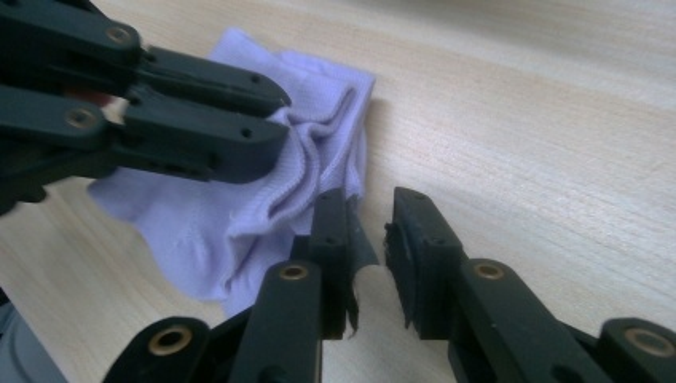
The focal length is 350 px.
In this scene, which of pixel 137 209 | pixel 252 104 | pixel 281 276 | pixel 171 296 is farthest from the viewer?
pixel 171 296

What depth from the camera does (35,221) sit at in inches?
7.32

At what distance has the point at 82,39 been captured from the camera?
0.09 metres

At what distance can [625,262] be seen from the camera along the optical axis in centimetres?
9.2

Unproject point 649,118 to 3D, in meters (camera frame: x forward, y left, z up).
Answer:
(0.098, -0.089, 0.021)

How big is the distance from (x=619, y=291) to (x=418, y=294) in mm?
62

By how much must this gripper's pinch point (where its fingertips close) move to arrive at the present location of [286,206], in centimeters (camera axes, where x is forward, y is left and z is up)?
(-1.8, 2.3, 0.2)

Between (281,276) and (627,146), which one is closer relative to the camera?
(281,276)

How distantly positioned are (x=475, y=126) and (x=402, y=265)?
6.1cm

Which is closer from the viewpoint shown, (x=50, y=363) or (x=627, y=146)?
(x=627, y=146)

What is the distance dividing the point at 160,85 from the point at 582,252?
0.408 ft

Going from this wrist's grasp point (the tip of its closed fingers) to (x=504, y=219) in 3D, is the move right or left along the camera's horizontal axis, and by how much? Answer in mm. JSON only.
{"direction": "right", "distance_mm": 42}

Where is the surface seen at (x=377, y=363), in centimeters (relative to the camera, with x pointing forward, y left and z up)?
(10.7, -1.2, -5.3)

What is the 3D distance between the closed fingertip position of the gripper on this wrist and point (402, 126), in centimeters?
3.5

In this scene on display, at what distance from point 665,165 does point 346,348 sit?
0.346 ft

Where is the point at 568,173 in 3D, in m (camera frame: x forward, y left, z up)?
(0.102, -0.068, 0.005)

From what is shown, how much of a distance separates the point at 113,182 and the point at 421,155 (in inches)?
4.18

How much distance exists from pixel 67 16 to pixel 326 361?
4.85 inches

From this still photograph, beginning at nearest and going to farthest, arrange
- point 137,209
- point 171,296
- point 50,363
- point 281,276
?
point 281,276
point 137,209
point 171,296
point 50,363

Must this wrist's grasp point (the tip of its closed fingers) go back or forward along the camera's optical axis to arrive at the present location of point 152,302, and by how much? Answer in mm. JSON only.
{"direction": "forward", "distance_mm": 32}

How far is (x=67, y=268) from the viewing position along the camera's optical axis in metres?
0.17

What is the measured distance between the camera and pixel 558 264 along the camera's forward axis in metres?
0.10

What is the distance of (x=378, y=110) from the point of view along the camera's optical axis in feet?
0.42

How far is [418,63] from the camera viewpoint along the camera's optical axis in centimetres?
12.8

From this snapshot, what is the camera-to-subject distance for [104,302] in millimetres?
154

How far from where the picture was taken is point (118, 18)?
204mm

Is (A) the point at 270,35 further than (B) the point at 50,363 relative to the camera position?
No
